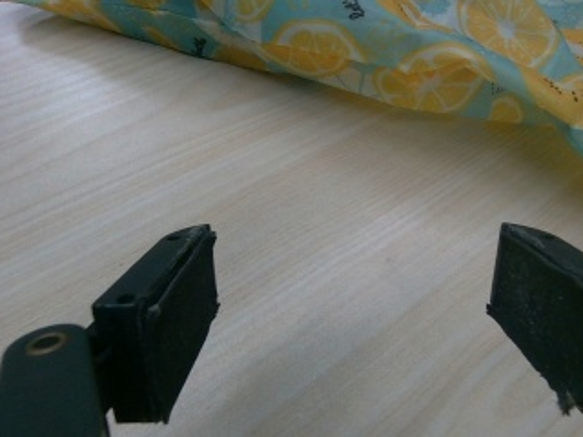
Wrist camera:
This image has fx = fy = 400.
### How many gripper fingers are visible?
Two fingers

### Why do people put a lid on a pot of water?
A lid traps heat so the water boils faster.

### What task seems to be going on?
The open gripper seems to be approaching the patterned fabric-like item, perhaps to grasp it.

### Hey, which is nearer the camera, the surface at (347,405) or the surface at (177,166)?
the surface at (347,405)

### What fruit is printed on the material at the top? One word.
Orange

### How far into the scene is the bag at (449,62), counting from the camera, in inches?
6.6 inches

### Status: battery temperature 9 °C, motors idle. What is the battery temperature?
The battery temperature is 9 °C.

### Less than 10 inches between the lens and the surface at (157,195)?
yes

